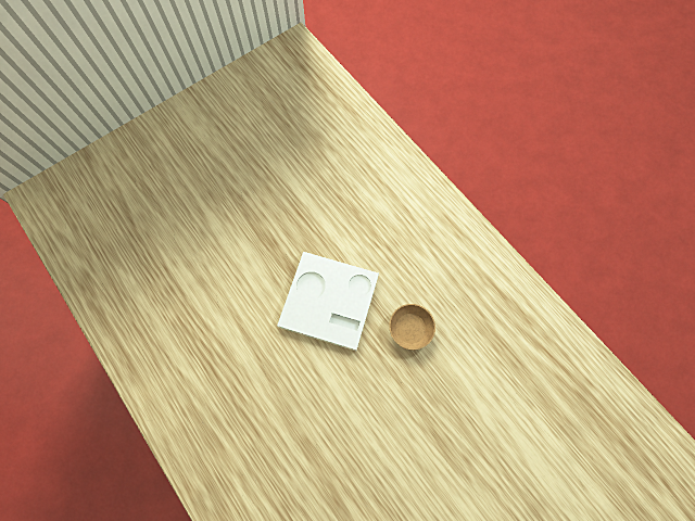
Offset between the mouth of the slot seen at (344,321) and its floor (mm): 10 mm
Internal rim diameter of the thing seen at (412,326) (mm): 77 mm
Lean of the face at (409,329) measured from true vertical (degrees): 90 degrees
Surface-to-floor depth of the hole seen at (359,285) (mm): 6 mm
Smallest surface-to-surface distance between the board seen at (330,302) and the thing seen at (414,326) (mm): 42 mm
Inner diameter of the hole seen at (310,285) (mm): 53 mm
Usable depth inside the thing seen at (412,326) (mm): 21 mm
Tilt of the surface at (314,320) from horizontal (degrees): 0 degrees
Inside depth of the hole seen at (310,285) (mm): 7 mm
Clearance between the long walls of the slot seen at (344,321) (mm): 18 mm
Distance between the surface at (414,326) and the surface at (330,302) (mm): 157 mm
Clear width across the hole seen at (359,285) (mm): 42 mm
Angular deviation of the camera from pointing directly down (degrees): 19 degrees
